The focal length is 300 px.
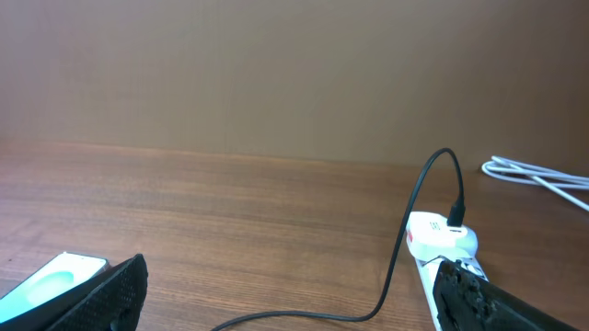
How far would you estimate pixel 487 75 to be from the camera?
544 millimetres

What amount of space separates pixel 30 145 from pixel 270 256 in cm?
68.4

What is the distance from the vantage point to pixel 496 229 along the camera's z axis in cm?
43.3

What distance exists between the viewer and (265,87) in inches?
23.67

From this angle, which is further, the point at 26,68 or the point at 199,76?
the point at 26,68

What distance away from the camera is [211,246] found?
15.28 inches

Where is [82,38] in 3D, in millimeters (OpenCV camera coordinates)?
(-428, -260, 604)

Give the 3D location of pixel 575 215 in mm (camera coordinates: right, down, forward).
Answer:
(454, 81, 473)

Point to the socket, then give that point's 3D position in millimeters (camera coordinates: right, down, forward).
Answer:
[442, 236], at (166, 79, 328)

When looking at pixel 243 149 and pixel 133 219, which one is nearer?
pixel 133 219

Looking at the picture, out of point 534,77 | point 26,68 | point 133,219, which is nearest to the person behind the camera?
point 133,219

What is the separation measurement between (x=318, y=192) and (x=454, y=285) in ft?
1.44

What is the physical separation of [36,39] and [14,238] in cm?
45.5

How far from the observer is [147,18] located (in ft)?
1.88

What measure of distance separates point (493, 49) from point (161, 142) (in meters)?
0.69

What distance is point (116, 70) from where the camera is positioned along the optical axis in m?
0.62

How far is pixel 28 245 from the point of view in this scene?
0.38 metres

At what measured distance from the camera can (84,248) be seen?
0.38 metres
